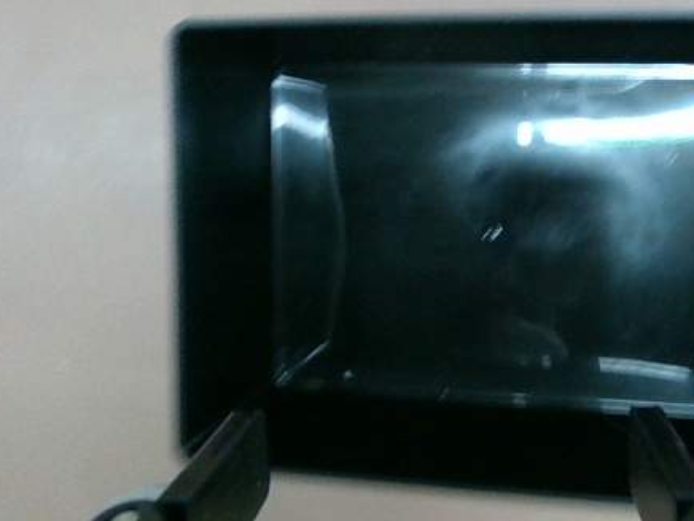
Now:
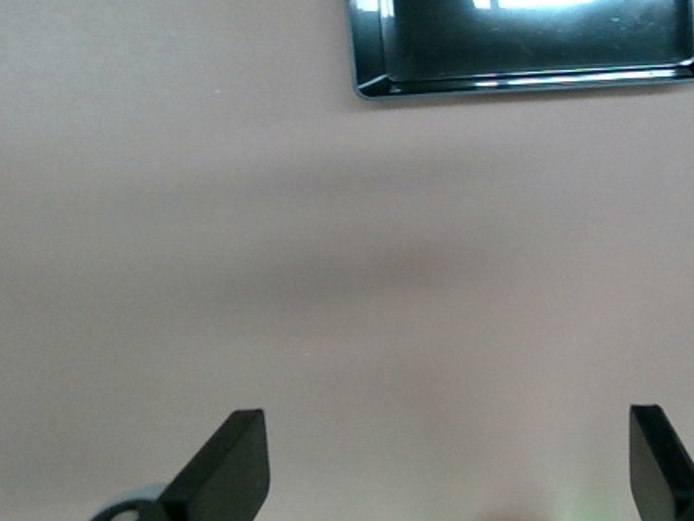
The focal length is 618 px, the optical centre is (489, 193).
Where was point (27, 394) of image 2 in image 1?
out of view
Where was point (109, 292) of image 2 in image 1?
out of view
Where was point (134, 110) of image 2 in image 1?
out of view
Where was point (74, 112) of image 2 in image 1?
out of view
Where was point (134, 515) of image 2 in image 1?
on the gripper
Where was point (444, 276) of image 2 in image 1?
out of view
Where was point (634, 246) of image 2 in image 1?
out of view
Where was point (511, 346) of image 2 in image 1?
out of view
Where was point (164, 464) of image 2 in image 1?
out of view
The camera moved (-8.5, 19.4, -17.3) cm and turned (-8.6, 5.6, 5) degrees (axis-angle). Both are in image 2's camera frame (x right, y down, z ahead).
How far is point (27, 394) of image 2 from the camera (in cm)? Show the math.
Match in image 1: out of view, so can't triangulate
Depth: about 68.1 cm
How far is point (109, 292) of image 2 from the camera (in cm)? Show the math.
Match in image 1: out of view, so can't triangulate
Depth: about 65.3 cm
